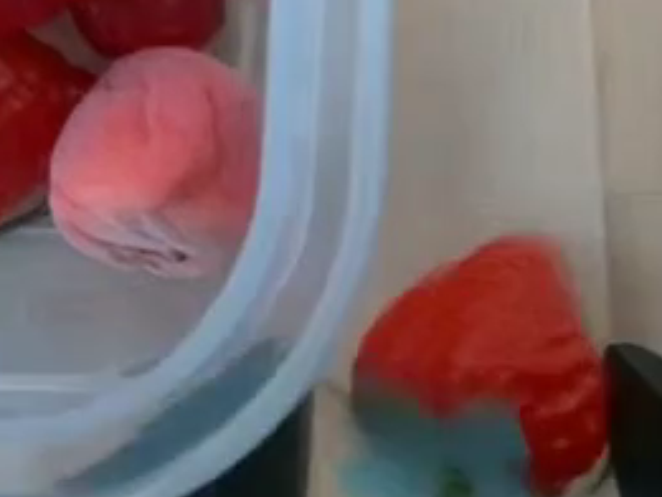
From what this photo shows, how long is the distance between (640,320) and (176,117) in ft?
0.217

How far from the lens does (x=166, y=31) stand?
0.107 metres

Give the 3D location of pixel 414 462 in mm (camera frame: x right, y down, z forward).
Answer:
(11, 27, 104)

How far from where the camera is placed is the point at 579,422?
0.096 m

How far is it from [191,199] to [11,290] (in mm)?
40

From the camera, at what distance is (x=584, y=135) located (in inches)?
4.39

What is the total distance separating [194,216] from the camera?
9.5cm

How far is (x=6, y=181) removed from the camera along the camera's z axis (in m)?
0.104

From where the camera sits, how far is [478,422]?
0.098m

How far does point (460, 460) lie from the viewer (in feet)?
0.330

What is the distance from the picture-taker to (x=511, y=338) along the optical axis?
0.097 m

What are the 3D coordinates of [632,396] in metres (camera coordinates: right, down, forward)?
(0.035, 0.017, 0.093)

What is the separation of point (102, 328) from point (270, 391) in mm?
47

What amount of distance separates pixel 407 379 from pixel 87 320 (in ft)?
0.154

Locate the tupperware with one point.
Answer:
(325, 72)
